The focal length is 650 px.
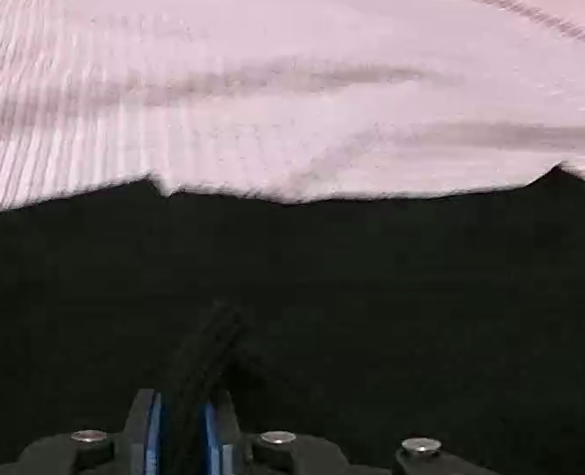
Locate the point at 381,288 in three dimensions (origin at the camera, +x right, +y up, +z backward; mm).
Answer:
(40, -22, -290)

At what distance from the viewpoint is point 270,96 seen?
44.0 cm

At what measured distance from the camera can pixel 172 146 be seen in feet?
1.215

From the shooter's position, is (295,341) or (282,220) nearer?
(295,341)

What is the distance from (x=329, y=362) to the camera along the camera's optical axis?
0.803ft

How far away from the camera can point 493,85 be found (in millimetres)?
518

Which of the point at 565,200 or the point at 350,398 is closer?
the point at 350,398

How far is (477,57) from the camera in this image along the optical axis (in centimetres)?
58.2

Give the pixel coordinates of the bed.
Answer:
[11, 74]

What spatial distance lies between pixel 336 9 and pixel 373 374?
0.486 metres

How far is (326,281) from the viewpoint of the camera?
288 millimetres

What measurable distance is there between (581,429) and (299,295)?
0.129 meters

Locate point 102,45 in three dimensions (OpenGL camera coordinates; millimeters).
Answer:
(-144, 151, -482)

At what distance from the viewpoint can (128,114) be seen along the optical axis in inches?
15.55

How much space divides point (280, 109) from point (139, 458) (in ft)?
1.126

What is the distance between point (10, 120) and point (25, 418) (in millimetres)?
229

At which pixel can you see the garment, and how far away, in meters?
[447, 301], 0.290 meters

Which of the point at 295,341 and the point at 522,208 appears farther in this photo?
the point at 522,208

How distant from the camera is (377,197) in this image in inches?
14.01
